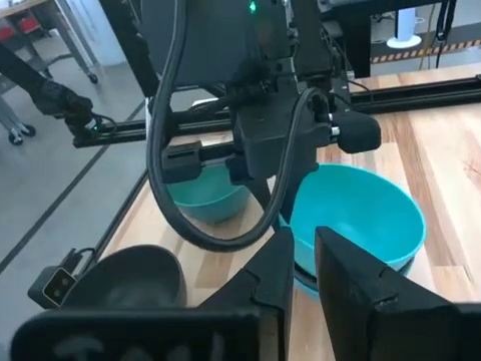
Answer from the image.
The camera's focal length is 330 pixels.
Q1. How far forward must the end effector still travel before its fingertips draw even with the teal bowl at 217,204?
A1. 33.2 centimetres.

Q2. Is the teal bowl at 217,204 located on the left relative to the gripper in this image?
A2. Yep.

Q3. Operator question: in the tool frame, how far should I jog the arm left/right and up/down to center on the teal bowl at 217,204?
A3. Left by 8.9 centimetres / down by 13.8 centimetres.

